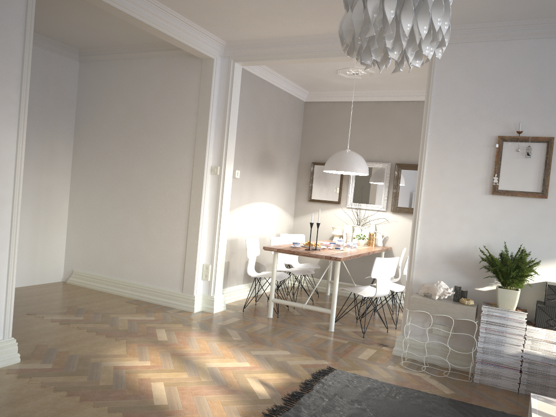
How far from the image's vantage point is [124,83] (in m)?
5.47

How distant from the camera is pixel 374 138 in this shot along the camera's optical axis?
6.46 meters

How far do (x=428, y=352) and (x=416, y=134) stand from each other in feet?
10.3

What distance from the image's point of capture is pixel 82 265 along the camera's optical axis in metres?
5.76

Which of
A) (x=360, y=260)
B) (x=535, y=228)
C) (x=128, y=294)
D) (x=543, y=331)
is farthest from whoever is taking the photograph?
(x=360, y=260)

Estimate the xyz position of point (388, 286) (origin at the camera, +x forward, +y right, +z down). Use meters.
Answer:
(4.78, 1.10, 0.70)

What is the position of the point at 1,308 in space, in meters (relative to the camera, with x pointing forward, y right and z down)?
(3.13, -1.80, 0.60)

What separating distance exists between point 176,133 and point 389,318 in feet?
10.3

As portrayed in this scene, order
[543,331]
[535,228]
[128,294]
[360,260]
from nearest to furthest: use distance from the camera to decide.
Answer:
[543,331] < [535,228] < [128,294] < [360,260]

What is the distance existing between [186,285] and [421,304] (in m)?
2.44

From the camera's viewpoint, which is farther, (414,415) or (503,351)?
(503,351)

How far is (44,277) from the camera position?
5.68m

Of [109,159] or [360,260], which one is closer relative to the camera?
[109,159]

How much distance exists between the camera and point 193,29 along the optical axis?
14.7ft

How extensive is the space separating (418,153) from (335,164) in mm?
1418

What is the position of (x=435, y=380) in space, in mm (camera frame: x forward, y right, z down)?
(3622, 1187, 1240)

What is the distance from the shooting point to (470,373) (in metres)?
3.86

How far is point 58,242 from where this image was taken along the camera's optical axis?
5.80m

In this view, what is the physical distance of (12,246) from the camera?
314 centimetres

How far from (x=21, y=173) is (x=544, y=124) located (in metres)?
3.79

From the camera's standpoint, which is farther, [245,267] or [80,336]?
[245,267]

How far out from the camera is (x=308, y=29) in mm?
4313

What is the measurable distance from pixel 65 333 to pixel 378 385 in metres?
2.51
